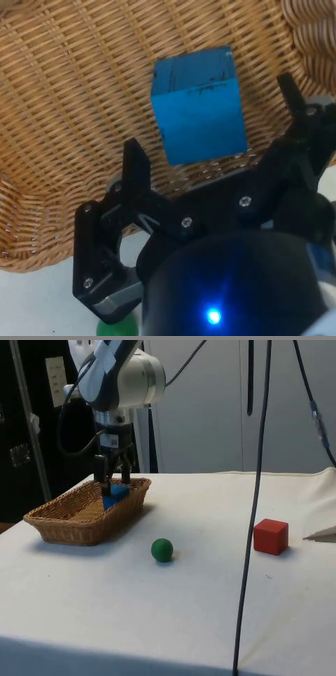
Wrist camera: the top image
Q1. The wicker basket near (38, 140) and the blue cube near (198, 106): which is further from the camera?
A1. the wicker basket

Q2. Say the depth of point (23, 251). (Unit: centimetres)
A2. 32.2 cm

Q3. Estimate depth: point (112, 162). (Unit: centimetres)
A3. 32.8 cm

